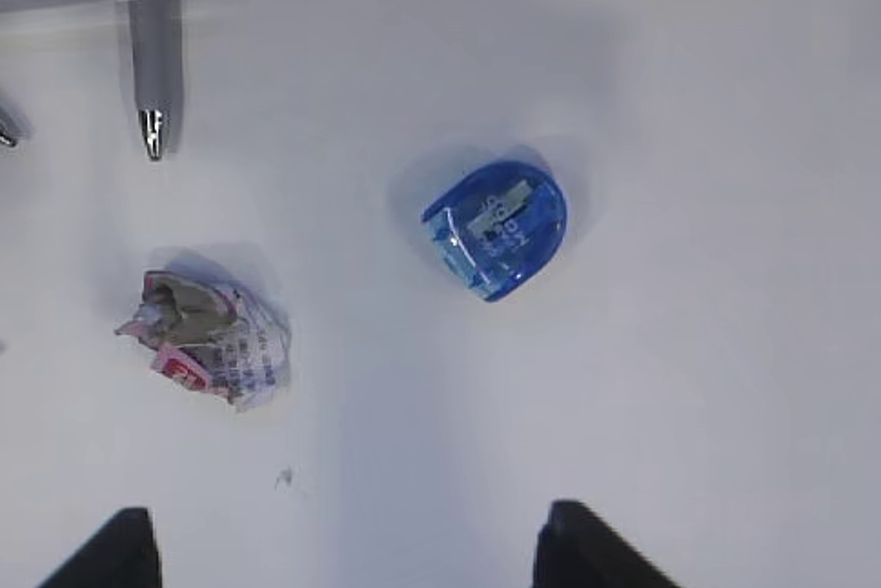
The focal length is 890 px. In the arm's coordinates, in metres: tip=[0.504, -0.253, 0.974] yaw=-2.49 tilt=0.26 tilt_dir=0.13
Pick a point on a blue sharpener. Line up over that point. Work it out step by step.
Blue sharpener: at (497, 226)
Where the gripper would land: (448, 271)
Gap right in the picture ≈ 0.015 m
Gap up in the picture ≈ 0.014 m
Picture right, in the arm's axes = (cos(yaw), sin(yaw)) = (cos(-2.49), sin(-2.49)) = (-0.795, -0.606)
Picture up, in the arm's axes = (-sin(yaw), cos(yaw)) = (0.606, -0.795)
Move = gap right × picture right + gap up × picture up = 0.015 × (-0.795, -0.606) + 0.014 × (0.606, -0.795) = (-0.003, -0.020) m
Goal = tip + move = (0.504, -0.253) + (-0.003, -0.020) = (0.501, -0.273) m
Length of the move = √((-0.003)² + (-0.020)²) = 0.02022 m
Already lined up (within 0.02 m)? 0.02022 ≥ 0.02, so no
